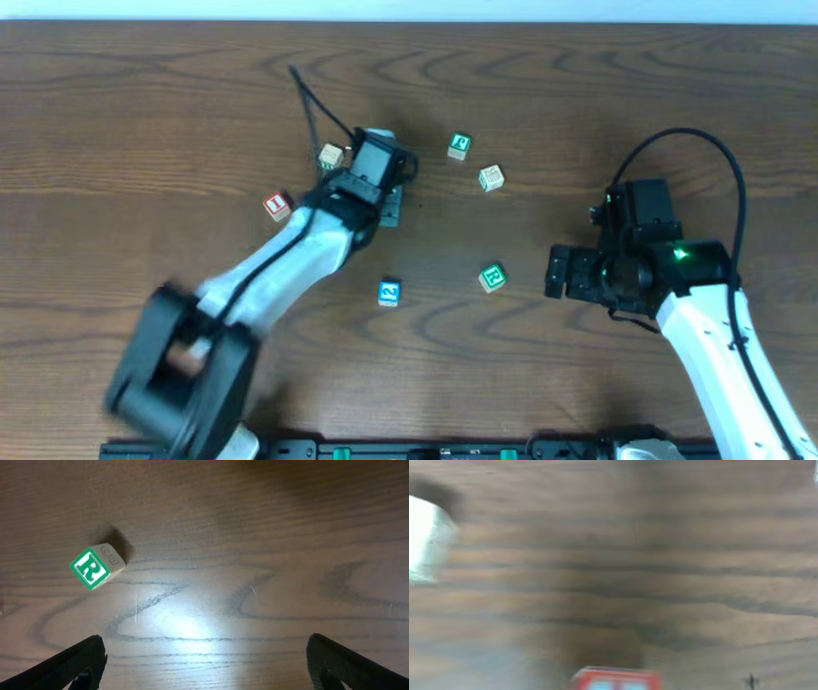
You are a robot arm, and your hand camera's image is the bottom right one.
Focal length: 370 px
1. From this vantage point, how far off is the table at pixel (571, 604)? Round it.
approx. 17cm
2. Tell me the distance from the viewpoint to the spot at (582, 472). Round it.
approx. 19cm
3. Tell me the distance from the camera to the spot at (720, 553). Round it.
approx. 18cm
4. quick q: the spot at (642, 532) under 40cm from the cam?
yes
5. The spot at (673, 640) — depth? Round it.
approx. 17cm
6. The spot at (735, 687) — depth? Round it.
approx. 17cm
